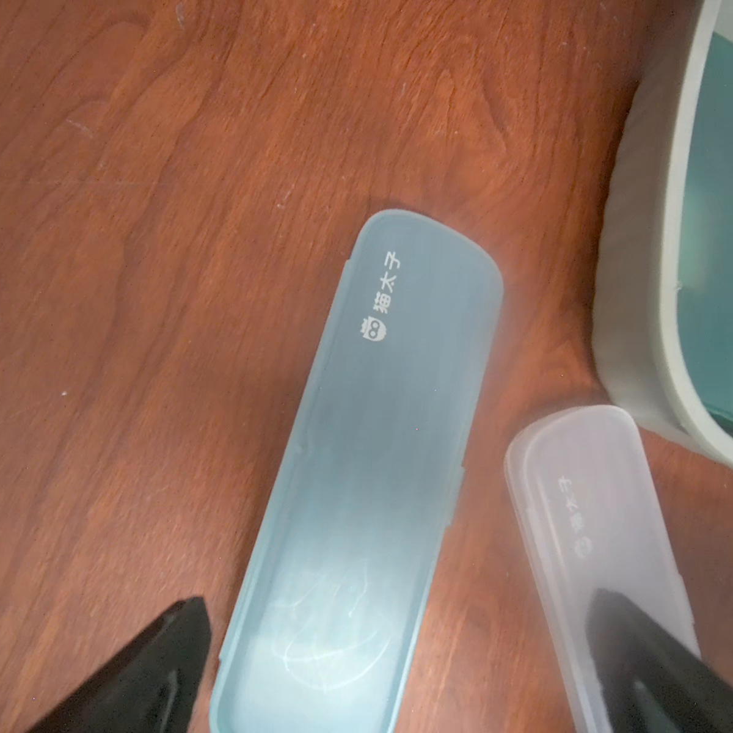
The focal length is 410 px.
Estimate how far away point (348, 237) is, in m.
0.192
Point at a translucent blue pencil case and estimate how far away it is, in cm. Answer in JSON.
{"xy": [323, 630], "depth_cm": 16.7}
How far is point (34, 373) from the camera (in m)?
0.153
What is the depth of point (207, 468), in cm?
16.8
